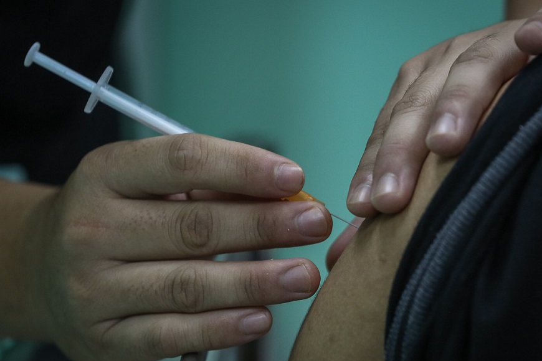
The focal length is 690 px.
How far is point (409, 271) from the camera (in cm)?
18.2
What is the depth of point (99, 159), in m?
0.24
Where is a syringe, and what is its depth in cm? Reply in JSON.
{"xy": [123, 104], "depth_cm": 26.1}
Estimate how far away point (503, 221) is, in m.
0.17
